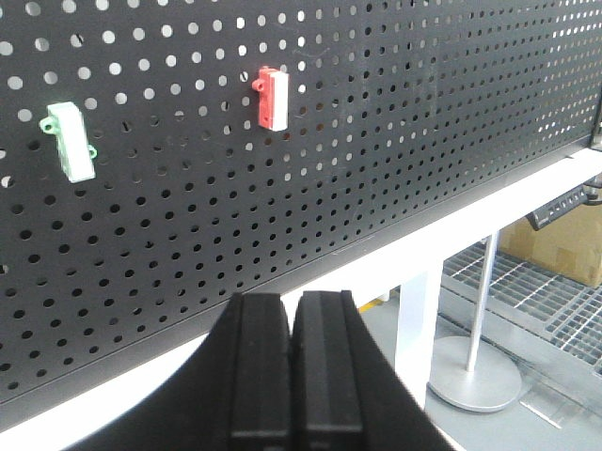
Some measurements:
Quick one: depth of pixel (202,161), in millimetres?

299mm.

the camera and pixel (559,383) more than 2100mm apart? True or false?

False.

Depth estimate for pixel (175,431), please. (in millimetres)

63mm or so.

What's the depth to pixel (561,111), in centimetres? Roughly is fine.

It's 59cm away.

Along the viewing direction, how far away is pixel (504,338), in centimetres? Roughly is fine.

About 140cm from the camera.

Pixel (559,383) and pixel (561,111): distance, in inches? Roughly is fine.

It's about 41in.

